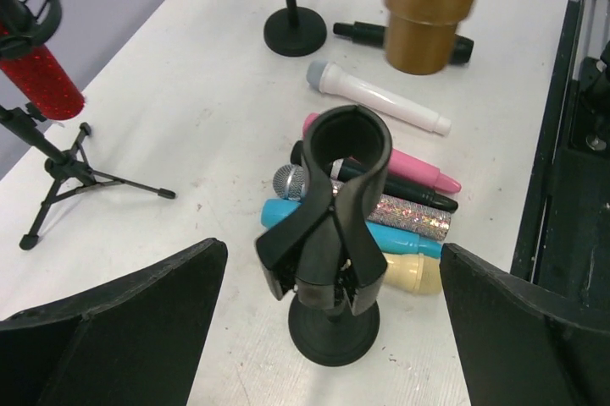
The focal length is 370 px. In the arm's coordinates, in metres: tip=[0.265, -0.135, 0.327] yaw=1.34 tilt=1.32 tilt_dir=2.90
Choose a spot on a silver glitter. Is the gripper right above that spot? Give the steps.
Silver glitter: at (399, 213)
Spot straight below the gripper: (330, 249)
Error right in the picture ≈ 0.082 m
Error up in the picture ≈ 0.144 m
Picture right, in the arm's axes = (cos(yaw), sin(yaw)) = (cos(1.34), sin(1.34)) = (0.229, 0.973)
Picture up, in the arm's axes = (-sin(yaw), cos(yaw)) = (-0.973, 0.229)
Move = error right · picture right + error up · picture up = 0.082 · (0.229, 0.973) + 0.144 · (-0.973, 0.229) = (-0.121, 0.113) m
Target = tip + move = (0.265, -0.135) + (-0.121, 0.113) = (0.144, -0.022) m
Distance to move = √((-0.121)² + 0.113²) = 0.166 m
Lined up (within 0.02 m)? 0.166 ≥ 0.02, so no
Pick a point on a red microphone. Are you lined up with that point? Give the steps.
Red microphone: at (35, 72)
Spot straight below the gripper: (330, 249)
Error right in the picture ≈ -0.251 m
Error up in the picture ≈ 0.180 m
Picture right, in the arm's axes = (cos(yaw), sin(yaw)) = (cos(1.34), sin(1.34)) = (0.229, 0.973)
Picture up, in the arm's axes = (-sin(yaw), cos(yaw)) = (-0.973, 0.229)
Move = error right · picture right + error up · picture up = -0.251 · (0.229, 0.973) + 0.180 · (-0.973, 0.229) = (-0.233, -0.203) m
Target = tip + move = (0.265, -0.135) + (-0.233, -0.203) = (0.032, -0.338) m
Distance to move = √((-0.233)² + (-0.203)²) = 0.309 m
Lined up (within 0.02 m)? 0.309 ≥ 0.02, so no
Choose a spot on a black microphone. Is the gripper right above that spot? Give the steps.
Black microphone: at (346, 169)
Spot straight below the gripper: (330, 249)
Error right in the picture ≈ 0.015 m
Error up in the picture ≈ 0.208 m
Picture right, in the arm's axes = (cos(yaw), sin(yaw)) = (cos(1.34), sin(1.34)) = (0.229, 0.973)
Picture up, in the arm's axes = (-sin(yaw), cos(yaw)) = (-0.973, 0.229)
Move = error right · picture right + error up · picture up = 0.015 · (0.229, 0.973) + 0.208 · (-0.973, 0.229) = (-0.199, 0.062) m
Target = tip + move = (0.265, -0.135) + (-0.199, 0.062) = (0.066, -0.073) m
Distance to move = √((-0.199)² + 0.062²) = 0.208 m
Lined up (within 0.02 m)? 0.208 ≥ 0.02, so no
